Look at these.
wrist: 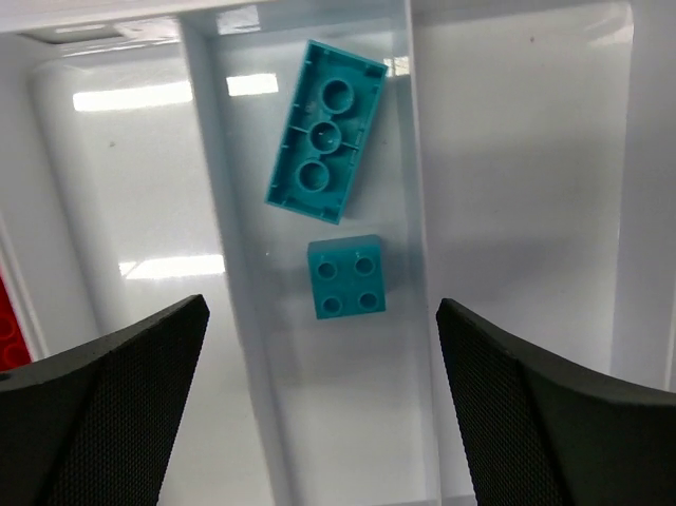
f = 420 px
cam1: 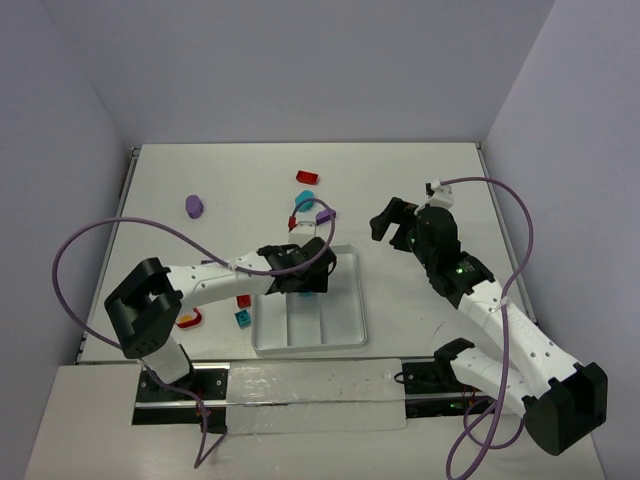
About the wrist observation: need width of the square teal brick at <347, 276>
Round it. Approximately 3 centimeters
